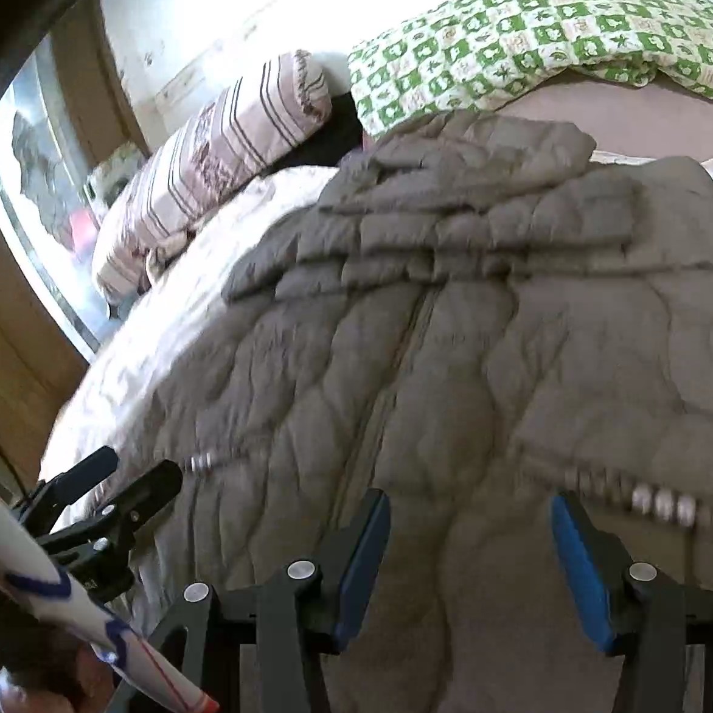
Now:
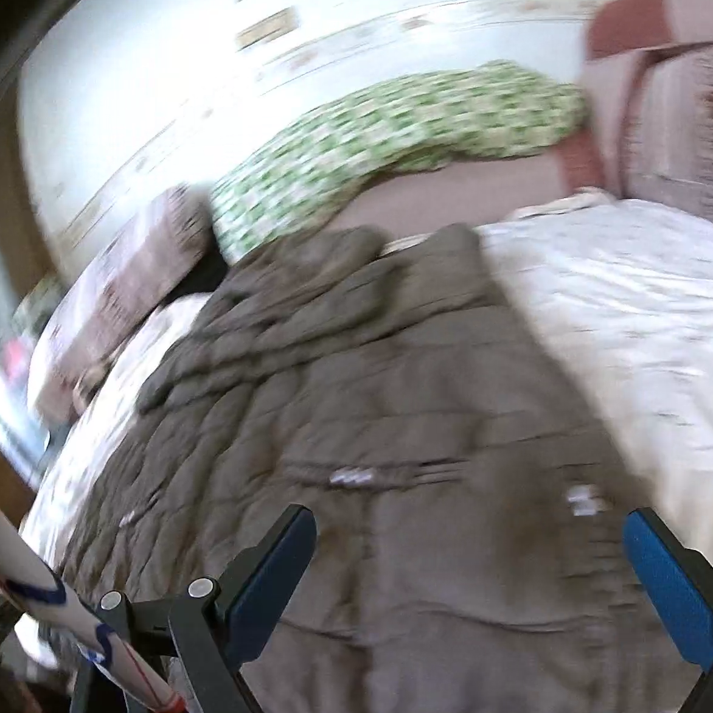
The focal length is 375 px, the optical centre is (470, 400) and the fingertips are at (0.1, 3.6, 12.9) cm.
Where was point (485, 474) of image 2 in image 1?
out of view
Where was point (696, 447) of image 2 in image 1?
out of view
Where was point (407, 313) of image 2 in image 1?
[664, 254]
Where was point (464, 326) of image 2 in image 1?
out of view
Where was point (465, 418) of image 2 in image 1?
out of view
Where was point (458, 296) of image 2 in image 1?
out of view
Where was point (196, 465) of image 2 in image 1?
[337, 401]
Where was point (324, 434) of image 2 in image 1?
[595, 415]
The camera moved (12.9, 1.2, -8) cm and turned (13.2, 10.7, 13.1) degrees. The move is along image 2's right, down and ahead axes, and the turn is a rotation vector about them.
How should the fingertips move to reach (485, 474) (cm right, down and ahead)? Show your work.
Same point in image 1: out of view, so can't triangulate
Depth ≈ 18.2 cm
Right of the camera = (x − centre x) × depth / focal length = (485 − 470) × 18.2 / 375 = 0.7 cm
Down from the camera = (y − centre y) × depth / focal length = (474 − 400) × 18.2 / 375 = 3.6 cm
From the fingertips = (right, down, depth) − fingertips = (0.7, 3.6, 18.2) − (0.1, 3.6, 12.9) = (0.6, 0.0, 5.3) cm
Would the fingertips close on that exact spot? no
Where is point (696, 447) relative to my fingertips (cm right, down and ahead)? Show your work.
Same point in image 1: out of view, so can't triangulate
Depth ≈ 19.1 cm
Right of the camera ≈ 13.4 cm
Down from the camera ≈ 2.8 cm
From the fingertips = (right, down, depth) − fingertips = (13.4, 2.8, 19.1) − (0.1, 3.6, 12.9) = (13.3, -0.8, 6.2) cm
Would the fingertips close on that exact spot? no
